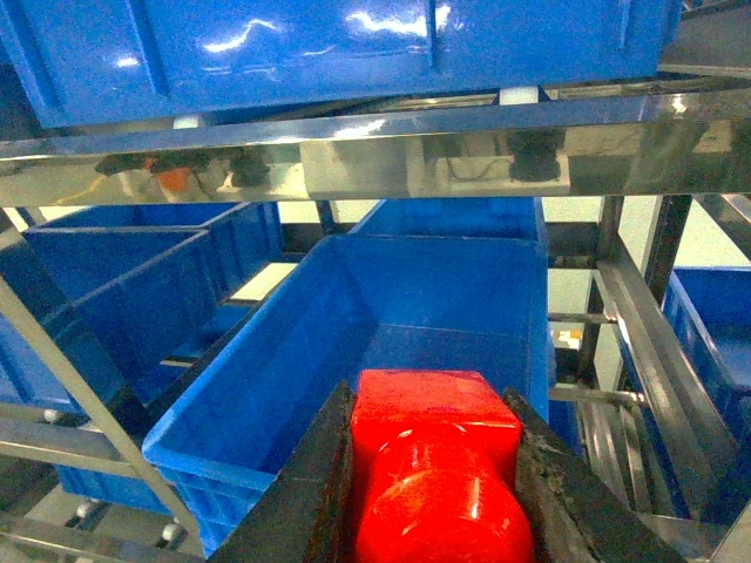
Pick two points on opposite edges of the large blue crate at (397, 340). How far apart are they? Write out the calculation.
Physical size ≈ 44.5 cm
Endpoints: (155, 426), (546, 288)
Size in the image = √((546 - 155)² + (426 - 288)²) = 415 px
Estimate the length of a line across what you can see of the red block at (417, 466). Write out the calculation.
Physical size ≈ 2.8 cm
Endpoints: (354, 466), (514, 466)
Size in the image = 514 - 354 = 160 px
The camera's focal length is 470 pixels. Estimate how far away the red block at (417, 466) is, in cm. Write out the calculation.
Depth = focal length · physical size / size in the image = 470 · 2.8 / 160 = 8.2 cm
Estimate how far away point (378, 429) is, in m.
0.08
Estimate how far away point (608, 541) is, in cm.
6.1
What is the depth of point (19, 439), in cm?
66.7
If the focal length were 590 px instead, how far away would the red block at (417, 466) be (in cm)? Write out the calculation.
Depth = focal length · physical size / size in the image = 590 · 2.8 / 160 = 10.3 cm
